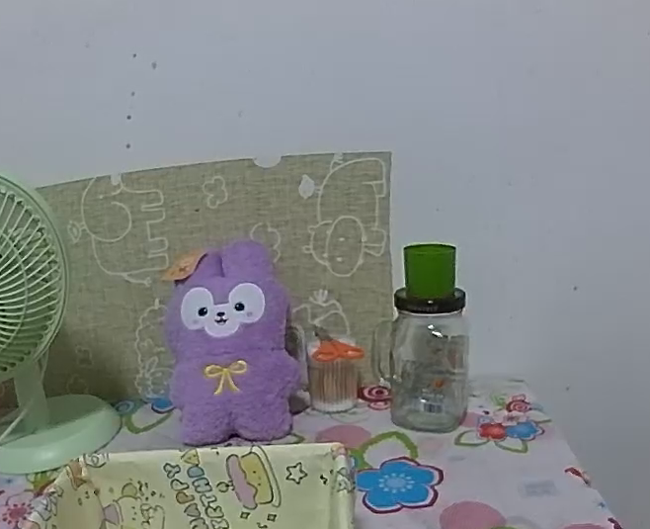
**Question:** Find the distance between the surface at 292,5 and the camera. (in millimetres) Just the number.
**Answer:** 660

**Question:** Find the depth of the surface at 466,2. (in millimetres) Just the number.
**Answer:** 657

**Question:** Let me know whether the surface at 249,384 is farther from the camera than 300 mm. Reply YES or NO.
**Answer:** YES

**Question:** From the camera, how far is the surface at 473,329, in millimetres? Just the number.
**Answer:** 724

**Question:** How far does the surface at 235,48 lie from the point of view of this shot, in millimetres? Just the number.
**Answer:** 671

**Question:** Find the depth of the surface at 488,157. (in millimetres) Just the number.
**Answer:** 689

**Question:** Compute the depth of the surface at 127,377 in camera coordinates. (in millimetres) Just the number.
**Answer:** 741

